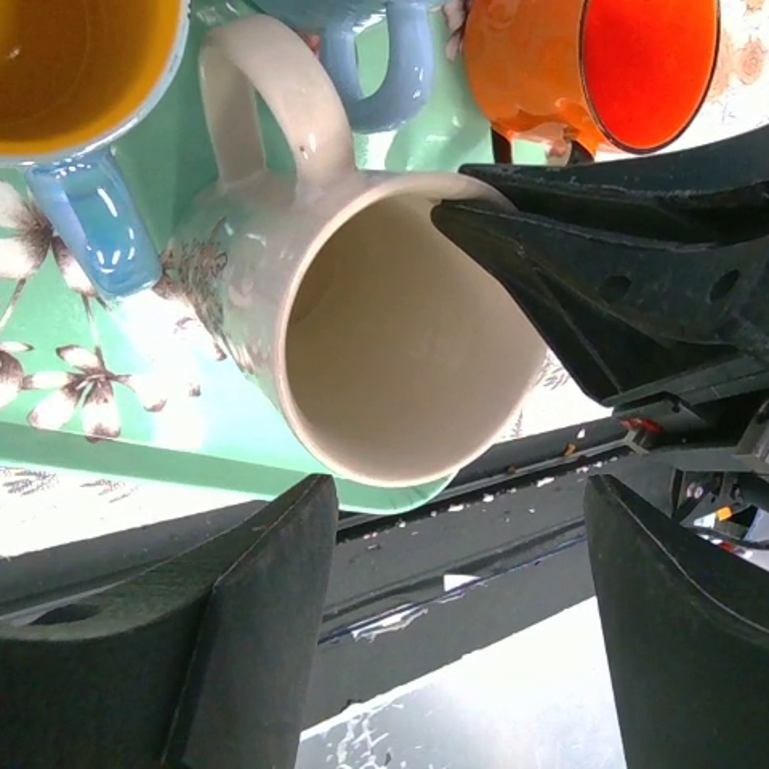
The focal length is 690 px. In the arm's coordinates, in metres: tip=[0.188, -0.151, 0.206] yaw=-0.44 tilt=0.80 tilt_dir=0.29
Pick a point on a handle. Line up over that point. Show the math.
Handle: pixel (82, 193)
Where the gripper would land: (196, 304)
Offset right in the picture ≈ -0.051 m
Offset up in the picture ≈ 0.056 m
Picture right, in the arm's axes = (cos(yaw), sin(yaw)) = (cos(-0.44), sin(-0.44)) = (0.905, -0.426)
Picture up, in the arm's axes = (-sin(yaw), cos(yaw)) = (0.426, 0.905)
Move = offset right × picture right + offset up × picture up = -0.051 × (0.905, -0.426) + 0.056 × (0.426, 0.905) = (-0.022, 0.072) m
Target = tip + move = (0.188, -0.151) + (-0.022, 0.072) = (0.166, -0.079) m
Distance to move = √((-0.022)² + 0.072²) = 0.075 m
Already lined up (within 0.02 m)? 0.075 ≥ 0.02, so no
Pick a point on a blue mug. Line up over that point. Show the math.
Blue mug: pixel (378, 111)
Where the gripper would land: (196, 304)
Offset right in the picture ≈ 0.055 m
Offset up in the picture ≈ 0.076 m
Picture right, in the arm's axes = (cos(yaw), sin(yaw)) = (cos(-0.44), sin(-0.44)) = (0.905, -0.426)
Picture up, in the arm's axes = (-sin(yaw), cos(yaw)) = (0.426, 0.905)
Move = offset right × picture right + offset up × picture up = 0.055 × (0.905, -0.426) + 0.076 × (0.426, 0.905) = (0.082, 0.045) m
Target = tip + move = (0.188, -0.151) + (0.082, 0.045) = (0.270, -0.106) m
Distance to move = √(0.082² + 0.045²) = 0.094 m
Already lined up (within 0.02 m)? 0.094 ≥ 0.02, so no
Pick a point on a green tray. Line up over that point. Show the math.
Green tray: pixel (10, 353)
Where the gripper would land: (196, 304)
Offset right in the picture ≈ -0.070 m
Offset up in the picture ≈ -0.009 m
Picture right, in the arm's axes = (cos(yaw), sin(yaw)) = (cos(-0.44), sin(-0.44)) = (0.905, -0.426)
Picture up, in the arm's axes = (-sin(yaw), cos(yaw)) = (0.426, 0.905)
Move = offset right × picture right + offset up × picture up = -0.070 × (0.905, -0.426) + (-0.009) × (0.426, 0.905) = (-0.067, 0.022) m
Target = tip + move = (0.188, -0.151) + (-0.067, 0.022) = (0.121, -0.129) m
Distance to move = √((-0.067)² + 0.022²) = 0.071 m
Already lined up (within 0.02 m)? 0.071 ≥ 0.02, so no
